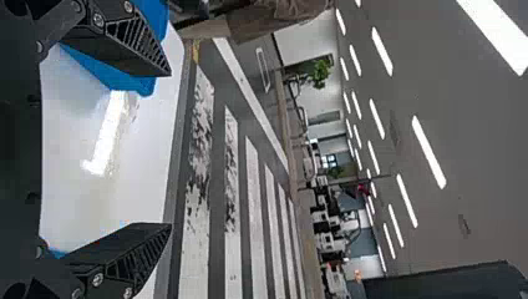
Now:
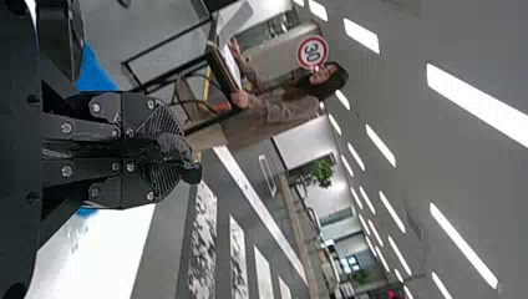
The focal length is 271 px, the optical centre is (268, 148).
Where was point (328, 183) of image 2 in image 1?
[322, 85]
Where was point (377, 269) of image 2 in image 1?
[352, 167]
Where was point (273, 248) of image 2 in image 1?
[262, 139]
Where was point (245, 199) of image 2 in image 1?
[240, 92]
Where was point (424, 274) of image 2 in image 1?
[389, 175]
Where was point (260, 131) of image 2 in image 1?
[264, 26]
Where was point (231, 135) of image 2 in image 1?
[234, 26]
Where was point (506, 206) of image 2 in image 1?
[476, 125]
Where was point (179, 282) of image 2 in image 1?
[182, 157]
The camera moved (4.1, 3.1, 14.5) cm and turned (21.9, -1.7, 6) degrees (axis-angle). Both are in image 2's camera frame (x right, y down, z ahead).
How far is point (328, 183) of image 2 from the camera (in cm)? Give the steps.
In image 1: (322, 85)
Lens distortion: small
With the camera's turn undone = (322, 85) rotated by (-21.9, 1.7, -6) degrees = (328, 184)
Parallax in y = 184 - 183 = 1 px, too small to triangulate
Estimated depth ≈ 1044.4 cm
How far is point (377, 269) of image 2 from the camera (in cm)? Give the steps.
In image 1: (352, 167)
Lens distortion: small
With the camera's turn undone = (352, 167) rotated by (-21.9, 1.7, -6) degrees = (378, 269)
Parallax in x = 378 - 377 = 1 px, too small to triangulate
Estimated depth ≈ 1141.2 cm
